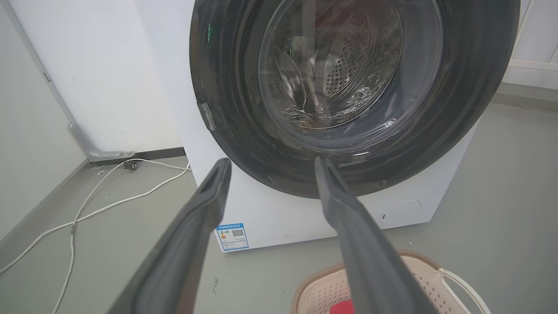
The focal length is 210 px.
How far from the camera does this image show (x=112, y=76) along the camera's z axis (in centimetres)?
88.6

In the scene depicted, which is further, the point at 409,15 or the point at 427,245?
the point at 427,245

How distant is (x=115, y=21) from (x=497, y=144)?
5.523ft

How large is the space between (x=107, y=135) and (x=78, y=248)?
1.831 feet

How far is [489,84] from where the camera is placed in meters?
0.34

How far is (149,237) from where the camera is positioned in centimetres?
71.5

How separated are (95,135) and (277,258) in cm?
106.1

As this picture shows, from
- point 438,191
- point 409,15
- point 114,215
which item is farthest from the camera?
point 114,215

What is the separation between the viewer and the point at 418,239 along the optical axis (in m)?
0.61

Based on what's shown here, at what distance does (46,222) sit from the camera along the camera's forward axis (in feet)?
2.63

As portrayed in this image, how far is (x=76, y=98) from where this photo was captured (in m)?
0.91

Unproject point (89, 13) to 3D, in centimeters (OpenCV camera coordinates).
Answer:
(-69.4, -50.1, 74.2)

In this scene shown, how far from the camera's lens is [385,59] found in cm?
40.0

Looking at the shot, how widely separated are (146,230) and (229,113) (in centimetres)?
65.2

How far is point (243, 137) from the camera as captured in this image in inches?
14.61

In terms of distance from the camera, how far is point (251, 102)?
358mm

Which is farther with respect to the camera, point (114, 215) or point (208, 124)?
point (114, 215)

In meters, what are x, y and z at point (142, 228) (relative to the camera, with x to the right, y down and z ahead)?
(-0.483, 0.282, 0.750)

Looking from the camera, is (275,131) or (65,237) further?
(65,237)

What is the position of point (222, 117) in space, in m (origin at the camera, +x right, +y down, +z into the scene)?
(-0.089, -0.052, 0.346)

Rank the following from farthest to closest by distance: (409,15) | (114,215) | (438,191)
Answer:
(114,215)
(438,191)
(409,15)

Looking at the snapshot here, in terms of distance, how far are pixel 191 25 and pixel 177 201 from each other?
742mm

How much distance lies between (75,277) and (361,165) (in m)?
0.87
